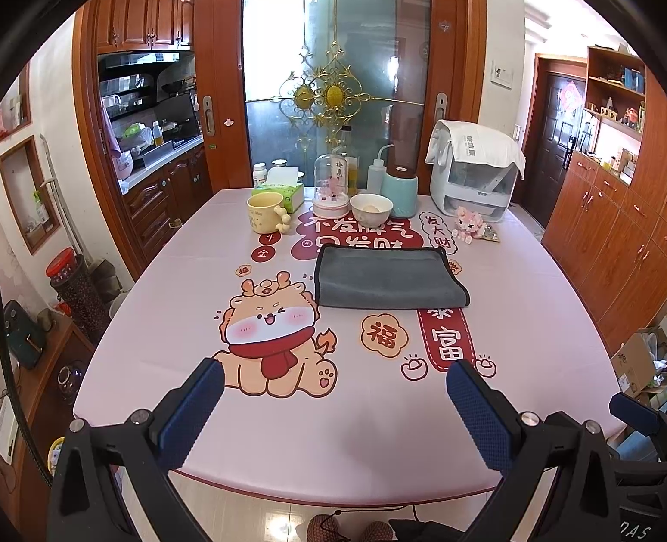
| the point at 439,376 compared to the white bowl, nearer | the point at 439,376 |
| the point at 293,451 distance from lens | 0.28 meters |
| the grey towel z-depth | 0.52 meters |
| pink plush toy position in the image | 468,222 |
